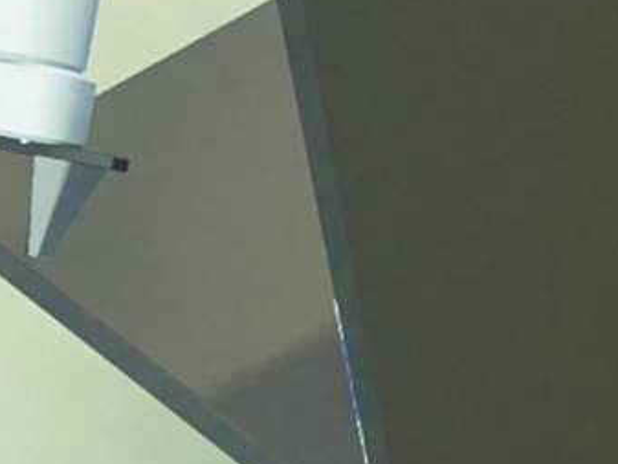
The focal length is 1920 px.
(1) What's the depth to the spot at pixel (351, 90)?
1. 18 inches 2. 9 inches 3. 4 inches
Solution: 1.
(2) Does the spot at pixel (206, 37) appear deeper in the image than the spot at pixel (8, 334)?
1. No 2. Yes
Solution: 1.
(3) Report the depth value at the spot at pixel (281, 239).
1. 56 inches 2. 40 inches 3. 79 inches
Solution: 2.
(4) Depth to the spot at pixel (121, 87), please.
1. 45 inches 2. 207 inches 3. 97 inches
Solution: 1.
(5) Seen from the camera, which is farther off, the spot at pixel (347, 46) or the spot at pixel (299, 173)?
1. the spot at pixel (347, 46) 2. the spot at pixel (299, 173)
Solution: 2.
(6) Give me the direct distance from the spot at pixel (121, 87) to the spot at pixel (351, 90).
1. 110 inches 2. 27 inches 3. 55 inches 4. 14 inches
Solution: 2.
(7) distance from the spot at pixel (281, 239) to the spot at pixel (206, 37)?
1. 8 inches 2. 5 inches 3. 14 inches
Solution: 1.
